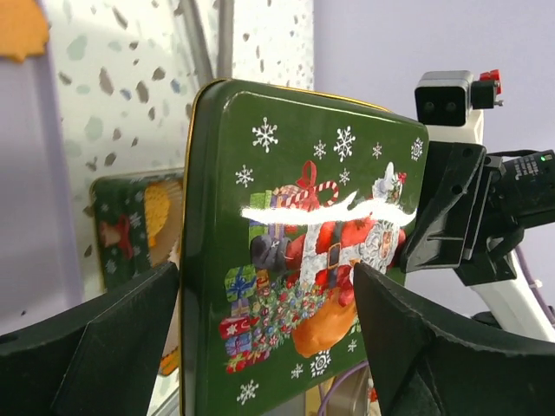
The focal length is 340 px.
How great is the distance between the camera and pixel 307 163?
0.518ft

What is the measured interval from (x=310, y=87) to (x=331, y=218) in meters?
0.675

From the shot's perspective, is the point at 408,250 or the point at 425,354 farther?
the point at 408,250

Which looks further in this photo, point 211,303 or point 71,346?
point 211,303

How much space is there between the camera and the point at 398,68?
0.763 meters

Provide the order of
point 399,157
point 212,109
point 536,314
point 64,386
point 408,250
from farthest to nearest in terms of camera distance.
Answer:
point 536,314 > point 408,250 > point 399,157 > point 212,109 > point 64,386

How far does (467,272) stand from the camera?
15.08 inches

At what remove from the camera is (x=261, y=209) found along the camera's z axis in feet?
0.482

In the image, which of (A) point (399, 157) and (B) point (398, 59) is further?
(B) point (398, 59)

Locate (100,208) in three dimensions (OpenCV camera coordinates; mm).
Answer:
(-145, -2, 265)

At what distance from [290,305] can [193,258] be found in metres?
0.060

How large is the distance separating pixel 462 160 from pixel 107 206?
280 millimetres

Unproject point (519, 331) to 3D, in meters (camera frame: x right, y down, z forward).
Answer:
(0.320, 0.164, 0.454)

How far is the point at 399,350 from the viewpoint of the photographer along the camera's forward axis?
0.299 feet

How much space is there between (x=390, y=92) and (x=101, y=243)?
71.1 centimetres

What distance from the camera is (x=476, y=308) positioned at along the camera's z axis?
801mm

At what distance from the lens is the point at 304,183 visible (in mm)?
161

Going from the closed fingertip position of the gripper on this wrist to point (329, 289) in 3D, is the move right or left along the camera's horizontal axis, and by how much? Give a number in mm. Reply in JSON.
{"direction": "right", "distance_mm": 35}

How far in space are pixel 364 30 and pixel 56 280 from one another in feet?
2.580

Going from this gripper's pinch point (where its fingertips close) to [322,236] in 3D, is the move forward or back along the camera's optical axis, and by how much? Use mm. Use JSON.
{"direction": "forward", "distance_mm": 29}

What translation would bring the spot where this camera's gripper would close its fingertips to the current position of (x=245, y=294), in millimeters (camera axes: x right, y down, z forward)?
(-9, 13, 3)

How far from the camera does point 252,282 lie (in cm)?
15.3

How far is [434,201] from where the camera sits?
255mm

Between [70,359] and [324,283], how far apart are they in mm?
135

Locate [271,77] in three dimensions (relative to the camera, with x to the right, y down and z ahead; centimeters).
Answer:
(-1.9, -22.8, 57.8)

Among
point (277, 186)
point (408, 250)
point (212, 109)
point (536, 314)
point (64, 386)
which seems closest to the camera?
point (64, 386)

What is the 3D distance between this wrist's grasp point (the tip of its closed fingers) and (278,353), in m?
0.055
